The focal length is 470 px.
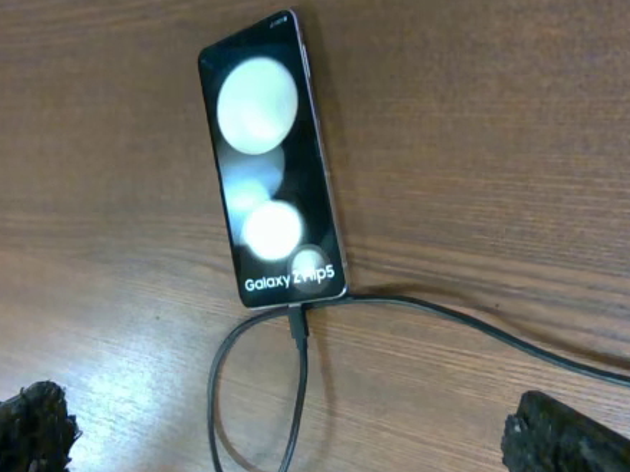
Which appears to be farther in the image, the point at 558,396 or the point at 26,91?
the point at 26,91

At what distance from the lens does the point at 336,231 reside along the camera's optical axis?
25.5 centimetres

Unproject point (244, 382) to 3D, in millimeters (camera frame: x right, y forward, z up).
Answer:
(-45, 298, -94)

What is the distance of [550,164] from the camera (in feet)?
0.713

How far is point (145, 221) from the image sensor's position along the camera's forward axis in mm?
329

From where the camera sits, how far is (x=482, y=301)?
23.3cm

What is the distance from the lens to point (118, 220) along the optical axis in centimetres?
34.0

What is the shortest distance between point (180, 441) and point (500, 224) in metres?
0.258

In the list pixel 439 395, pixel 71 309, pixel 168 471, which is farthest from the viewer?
pixel 71 309

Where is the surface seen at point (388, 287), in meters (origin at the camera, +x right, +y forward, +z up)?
(0.039, 0.253, -0.028)

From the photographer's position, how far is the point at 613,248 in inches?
8.21

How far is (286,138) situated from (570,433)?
0.215m

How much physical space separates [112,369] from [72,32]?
0.866 ft

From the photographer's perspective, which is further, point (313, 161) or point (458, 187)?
point (313, 161)

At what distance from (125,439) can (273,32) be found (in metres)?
0.311

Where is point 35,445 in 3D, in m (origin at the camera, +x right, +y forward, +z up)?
(-0.050, 0.081, -0.038)

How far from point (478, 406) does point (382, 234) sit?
0.100 meters

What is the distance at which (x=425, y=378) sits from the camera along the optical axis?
0.247m

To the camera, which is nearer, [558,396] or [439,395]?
[558,396]

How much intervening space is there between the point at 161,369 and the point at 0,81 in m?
0.294

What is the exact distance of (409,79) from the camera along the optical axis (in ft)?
0.797

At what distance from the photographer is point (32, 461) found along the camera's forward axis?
8.0cm

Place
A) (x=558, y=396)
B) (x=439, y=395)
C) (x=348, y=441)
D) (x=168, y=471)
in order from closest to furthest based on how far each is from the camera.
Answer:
(x=558, y=396) < (x=439, y=395) < (x=348, y=441) < (x=168, y=471)
